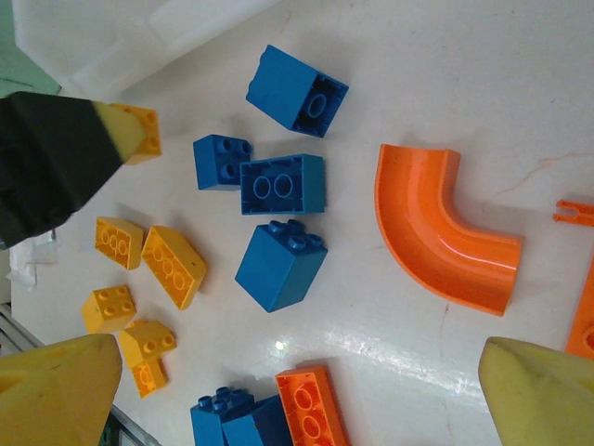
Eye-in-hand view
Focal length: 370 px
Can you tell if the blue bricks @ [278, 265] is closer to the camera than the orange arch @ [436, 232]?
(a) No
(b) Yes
(a) No
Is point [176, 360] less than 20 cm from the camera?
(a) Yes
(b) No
(b) No
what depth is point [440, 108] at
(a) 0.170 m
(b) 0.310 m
(a) 0.170 m
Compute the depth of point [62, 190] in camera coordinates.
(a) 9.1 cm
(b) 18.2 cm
(b) 18.2 cm
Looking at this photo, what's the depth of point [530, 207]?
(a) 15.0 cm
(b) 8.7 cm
(a) 15.0 cm
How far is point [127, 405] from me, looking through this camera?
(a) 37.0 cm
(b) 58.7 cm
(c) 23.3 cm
(a) 37.0 cm
